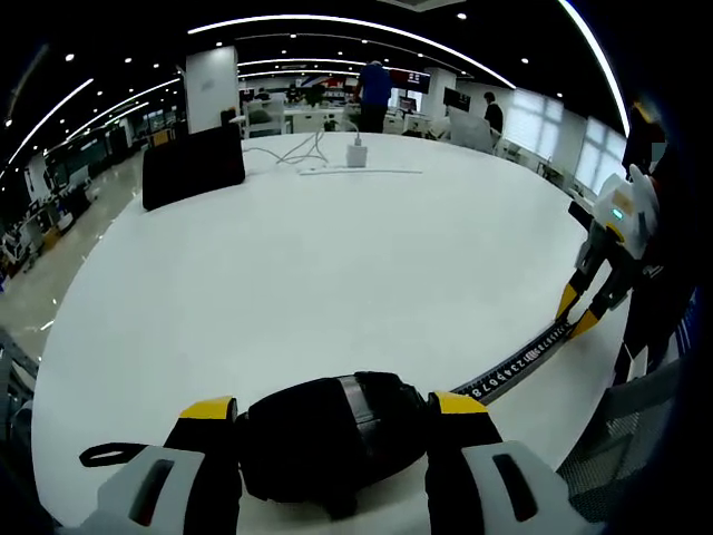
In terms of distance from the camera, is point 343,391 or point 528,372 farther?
point 528,372

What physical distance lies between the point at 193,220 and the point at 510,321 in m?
0.441

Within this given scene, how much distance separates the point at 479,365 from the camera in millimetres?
166

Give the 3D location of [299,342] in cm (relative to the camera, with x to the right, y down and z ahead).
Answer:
(-3.5, 4.7, 17.7)

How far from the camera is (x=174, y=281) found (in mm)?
213

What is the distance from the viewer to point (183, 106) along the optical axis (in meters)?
3.302

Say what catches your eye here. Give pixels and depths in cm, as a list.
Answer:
- black tape measure case (335, 437): 5.9 cm

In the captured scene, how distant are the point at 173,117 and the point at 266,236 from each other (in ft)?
20.106

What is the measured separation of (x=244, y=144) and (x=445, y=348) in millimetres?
913

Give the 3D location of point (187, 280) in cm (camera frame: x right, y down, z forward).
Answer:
(-16.7, -0.2, 21.6)

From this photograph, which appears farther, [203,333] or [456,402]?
[203,333]

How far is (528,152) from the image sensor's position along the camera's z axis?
11.686ft

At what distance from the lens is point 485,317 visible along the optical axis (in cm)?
20.5

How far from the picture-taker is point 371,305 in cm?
20.9

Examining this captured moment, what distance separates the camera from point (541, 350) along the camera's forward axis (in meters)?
0.167

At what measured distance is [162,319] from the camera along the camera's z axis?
0.579 ft

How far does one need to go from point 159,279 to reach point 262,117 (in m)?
3.044

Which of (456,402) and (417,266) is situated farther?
(417,266)
